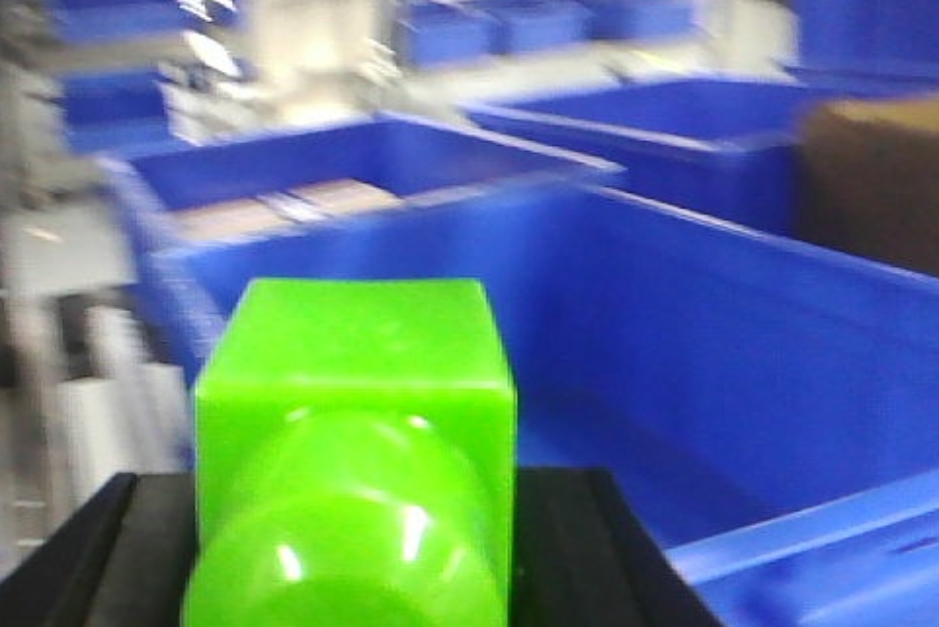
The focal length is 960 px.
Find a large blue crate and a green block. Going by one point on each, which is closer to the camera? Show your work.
Large blue crate: pixel (897, 8), depth ≈ 113.5 cm
Green block: pixel (346, 616), depth ≈ 8.2 cm
Depths: 8.2 < 113.5
Answer: green block
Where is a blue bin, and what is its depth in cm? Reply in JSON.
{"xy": [762, 381], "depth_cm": 54.4}
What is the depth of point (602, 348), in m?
0.696
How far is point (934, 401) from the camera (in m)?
0.443
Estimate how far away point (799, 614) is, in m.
0.256
